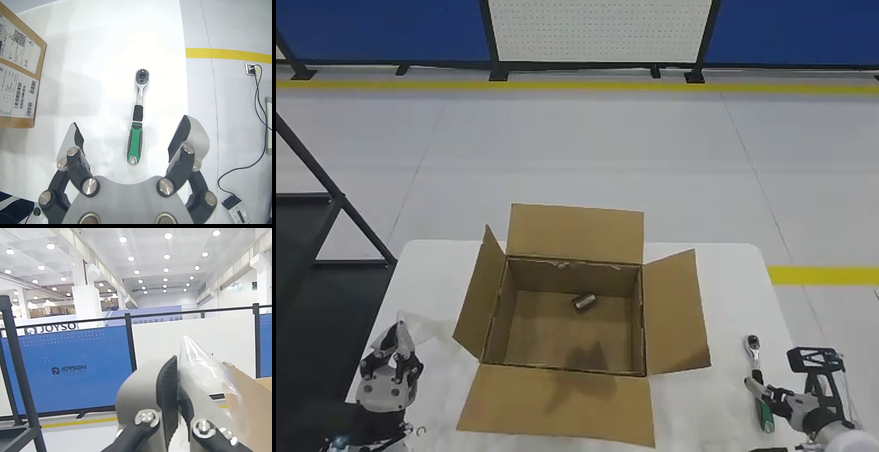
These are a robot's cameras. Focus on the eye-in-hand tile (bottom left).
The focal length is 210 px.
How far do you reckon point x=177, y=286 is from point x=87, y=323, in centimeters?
557.0 centimeters

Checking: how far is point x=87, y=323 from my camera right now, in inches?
101.4 inches

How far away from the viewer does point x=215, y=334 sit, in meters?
2.304 meters

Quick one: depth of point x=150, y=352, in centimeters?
239.5 centimeters

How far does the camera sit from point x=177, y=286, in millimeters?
7483 millimeters

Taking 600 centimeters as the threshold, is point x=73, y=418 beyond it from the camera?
nope

